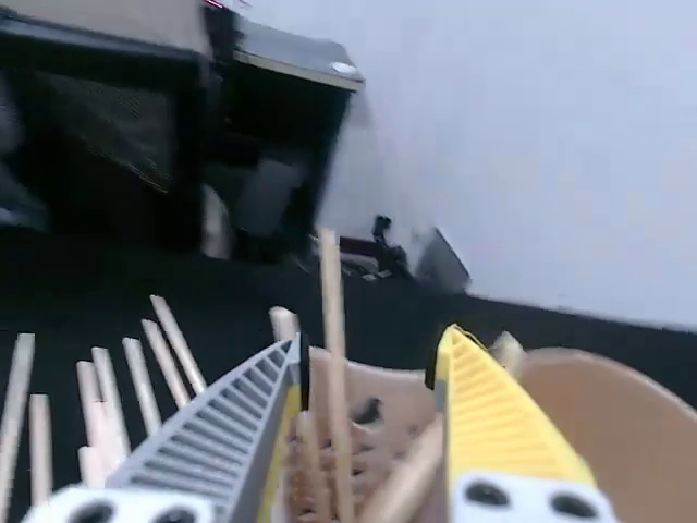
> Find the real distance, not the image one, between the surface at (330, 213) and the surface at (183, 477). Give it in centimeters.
~211.1 cm
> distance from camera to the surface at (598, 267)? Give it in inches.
~37.2 in
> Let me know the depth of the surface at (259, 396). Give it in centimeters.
~10.3 cm
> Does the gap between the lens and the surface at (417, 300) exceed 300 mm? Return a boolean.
true
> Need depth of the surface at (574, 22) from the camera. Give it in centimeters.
~102.3 cm
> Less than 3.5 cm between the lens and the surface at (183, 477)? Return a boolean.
false
